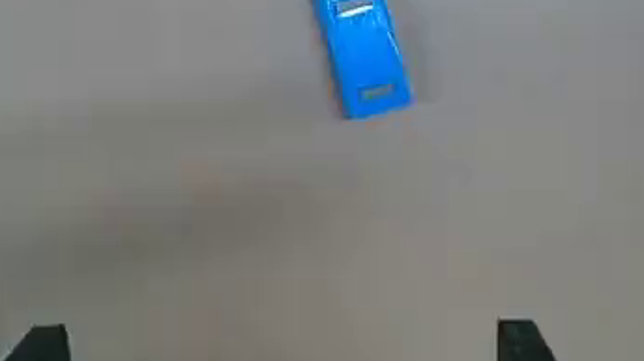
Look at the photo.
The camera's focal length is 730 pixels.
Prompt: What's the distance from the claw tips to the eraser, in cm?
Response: The distance separating the eraser from the fingertips is 42.0 centimetres.

